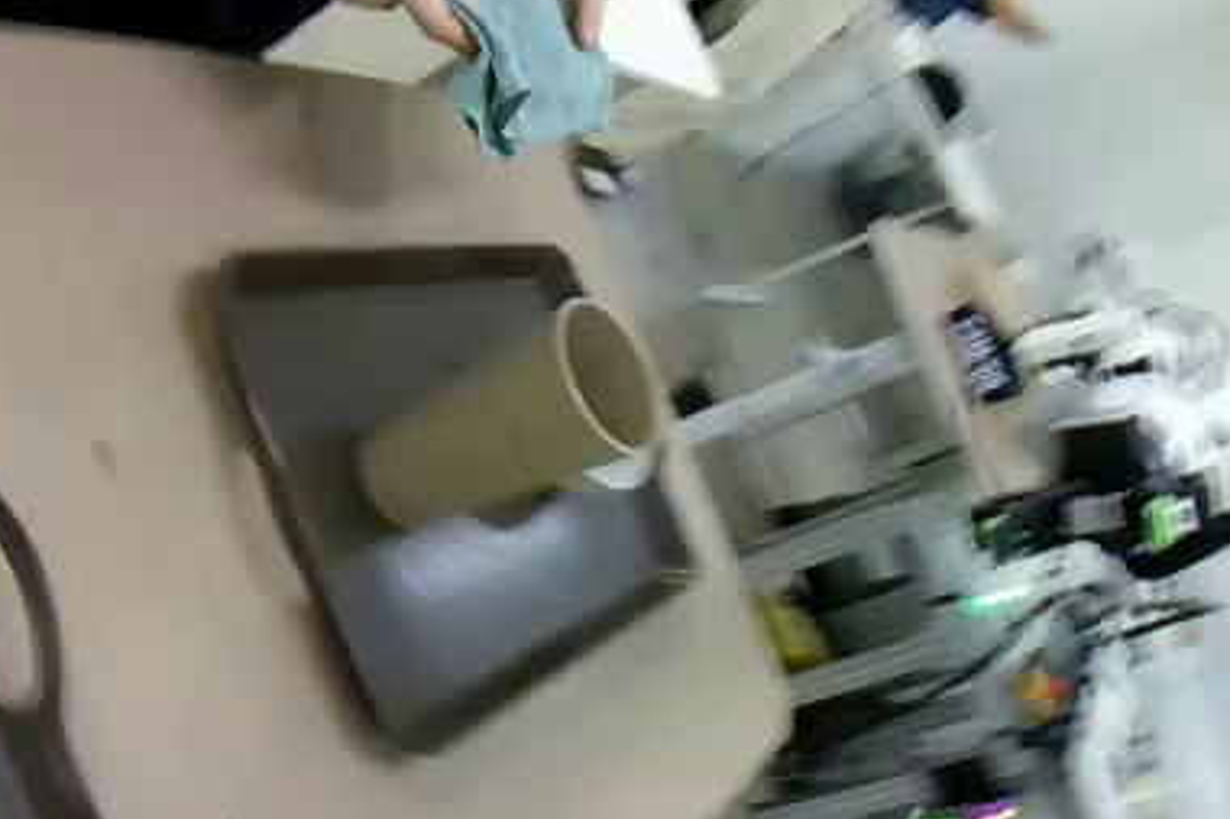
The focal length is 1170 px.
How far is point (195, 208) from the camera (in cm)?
61.3
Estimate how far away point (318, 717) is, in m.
0.58
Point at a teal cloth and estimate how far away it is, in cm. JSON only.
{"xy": [532, 89], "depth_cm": 72.4}
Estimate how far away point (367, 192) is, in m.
0.76
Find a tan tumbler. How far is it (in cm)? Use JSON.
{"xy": [561, 403], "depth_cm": 56.8}
